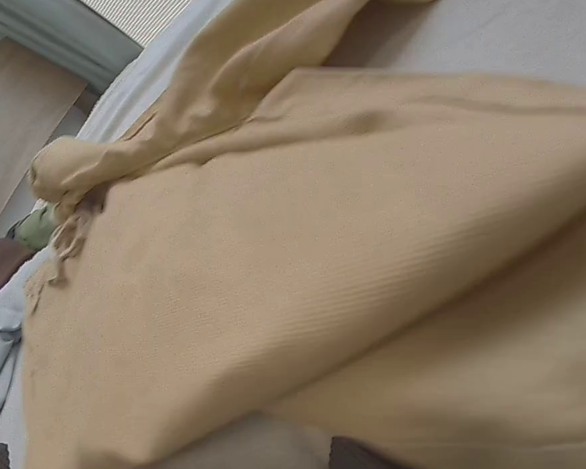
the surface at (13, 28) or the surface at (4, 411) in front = surface at (4, 411)
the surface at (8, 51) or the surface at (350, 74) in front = surface at (350, 74)
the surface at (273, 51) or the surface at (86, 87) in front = surface at (273, 51)
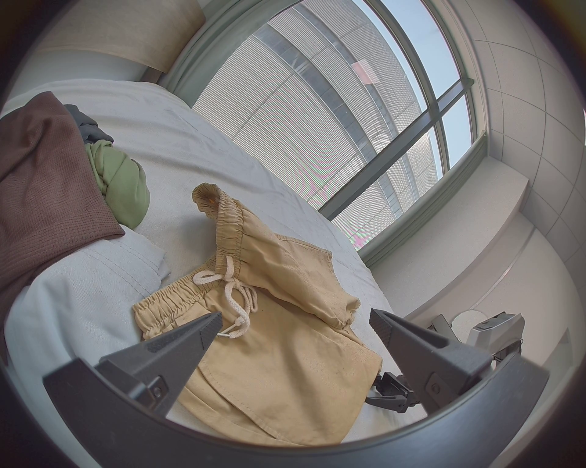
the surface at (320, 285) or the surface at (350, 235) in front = surface at (320, 285)
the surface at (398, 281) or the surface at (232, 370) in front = surface at (232, 370)
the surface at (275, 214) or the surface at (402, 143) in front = surface at (275, 214)
